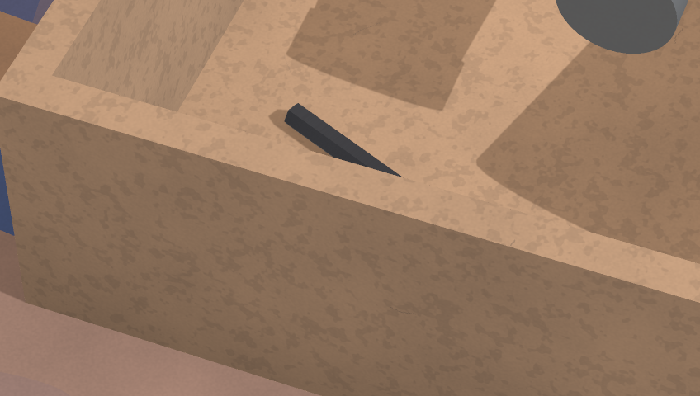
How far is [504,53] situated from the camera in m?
0.703

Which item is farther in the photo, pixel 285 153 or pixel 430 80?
pixel 430 80

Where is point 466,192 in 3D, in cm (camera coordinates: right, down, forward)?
(3.0, -0.1, 67.1)

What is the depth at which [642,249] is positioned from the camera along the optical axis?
56.5cm

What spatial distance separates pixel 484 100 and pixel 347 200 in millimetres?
125

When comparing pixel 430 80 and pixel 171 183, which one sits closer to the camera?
pixel 171 183

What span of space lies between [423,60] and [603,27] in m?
0.083

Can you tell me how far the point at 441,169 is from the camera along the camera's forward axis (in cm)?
67.7

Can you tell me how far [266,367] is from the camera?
0.634 meters

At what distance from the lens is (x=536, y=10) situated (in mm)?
714

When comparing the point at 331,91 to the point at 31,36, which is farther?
the point at 331,91

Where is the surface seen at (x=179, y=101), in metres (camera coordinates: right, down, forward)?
(-0.044, -0.025, 0.690)

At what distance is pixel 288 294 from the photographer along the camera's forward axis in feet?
1.997

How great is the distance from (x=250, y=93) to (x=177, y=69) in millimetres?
23

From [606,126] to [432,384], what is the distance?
0.348 feet

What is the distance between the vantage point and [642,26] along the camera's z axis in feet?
2.048

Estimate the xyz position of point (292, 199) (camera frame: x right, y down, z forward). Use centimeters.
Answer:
(-1.3, 0.0, 58.3)

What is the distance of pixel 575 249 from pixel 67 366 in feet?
0.464

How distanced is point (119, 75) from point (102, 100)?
4.7cm

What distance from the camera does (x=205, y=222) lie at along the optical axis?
0.601 m

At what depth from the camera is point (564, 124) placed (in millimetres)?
686
